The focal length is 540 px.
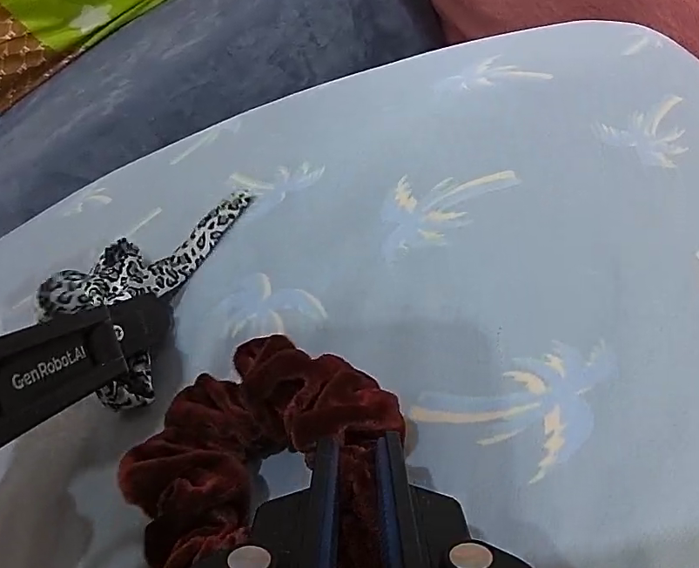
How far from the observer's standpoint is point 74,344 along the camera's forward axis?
13.3cm

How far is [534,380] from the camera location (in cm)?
14.0

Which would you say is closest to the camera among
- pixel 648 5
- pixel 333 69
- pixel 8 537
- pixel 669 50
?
pixel 8 537

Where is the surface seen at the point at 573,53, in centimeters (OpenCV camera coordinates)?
(11.3, -12.0, 24.3)

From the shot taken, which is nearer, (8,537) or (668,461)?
(668,461)

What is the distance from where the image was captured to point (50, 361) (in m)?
0.123

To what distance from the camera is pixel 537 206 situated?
18.1cm

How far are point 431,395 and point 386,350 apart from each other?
22 mm

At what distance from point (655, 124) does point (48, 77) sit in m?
0.830

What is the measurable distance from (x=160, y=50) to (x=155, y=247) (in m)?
0.415

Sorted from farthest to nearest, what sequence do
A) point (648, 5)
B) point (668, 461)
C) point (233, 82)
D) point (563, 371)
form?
point (233, 82), point (648, 5), point (563, 371), point (668, 461)

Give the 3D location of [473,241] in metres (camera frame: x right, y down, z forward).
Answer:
(0.042, -0.015, 0.180)

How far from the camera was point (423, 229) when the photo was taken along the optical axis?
0.192 metres

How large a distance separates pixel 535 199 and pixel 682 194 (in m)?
0.054

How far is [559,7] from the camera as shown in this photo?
0.347m

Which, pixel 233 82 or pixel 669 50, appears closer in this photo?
pixel 669 50

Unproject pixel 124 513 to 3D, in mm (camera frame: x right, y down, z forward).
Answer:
(-74, 74, 154)

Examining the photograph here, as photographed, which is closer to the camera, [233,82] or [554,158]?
[554,158]

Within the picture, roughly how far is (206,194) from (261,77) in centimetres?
29.7

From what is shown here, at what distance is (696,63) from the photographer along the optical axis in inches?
8.35

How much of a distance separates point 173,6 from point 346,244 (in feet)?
2.304

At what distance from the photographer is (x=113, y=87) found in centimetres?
52.7

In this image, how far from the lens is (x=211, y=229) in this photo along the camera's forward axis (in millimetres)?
230
